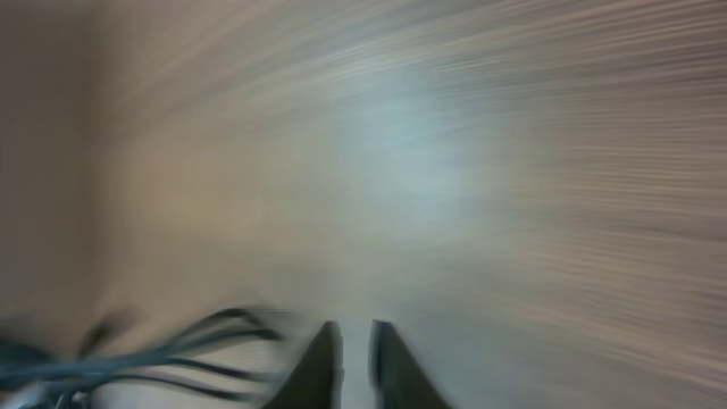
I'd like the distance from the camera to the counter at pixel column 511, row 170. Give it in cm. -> 17.5cm from the camera.
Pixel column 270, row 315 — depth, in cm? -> About 32.3cm.
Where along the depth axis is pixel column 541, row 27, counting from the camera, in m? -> Around 0.163m.
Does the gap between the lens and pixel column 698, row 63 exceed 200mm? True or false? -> false
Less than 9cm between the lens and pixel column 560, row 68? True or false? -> false
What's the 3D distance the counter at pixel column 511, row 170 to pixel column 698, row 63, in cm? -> About 7.4cm, straight-line.
